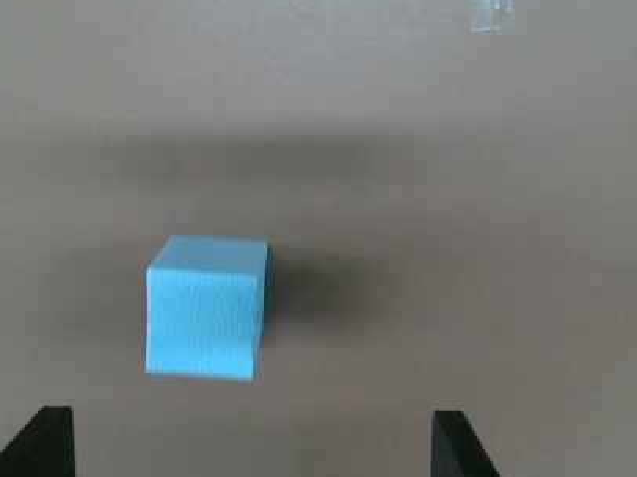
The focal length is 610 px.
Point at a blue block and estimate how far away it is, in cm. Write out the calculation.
Position in the image: (203, 280)
Opposite edges: (199, 375), (208, 237)
Apparent size = √((208 − 199)² + (375 − 237)²) = 138 px
Physical size ≈ 8.0 cm
Depth = focal length × physical size ÷ apparent size = 610 × 8.0 ÷ 138 = 35.4 cm
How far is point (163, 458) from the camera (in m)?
0.42
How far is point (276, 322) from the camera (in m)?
0.39
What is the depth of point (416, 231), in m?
0.37
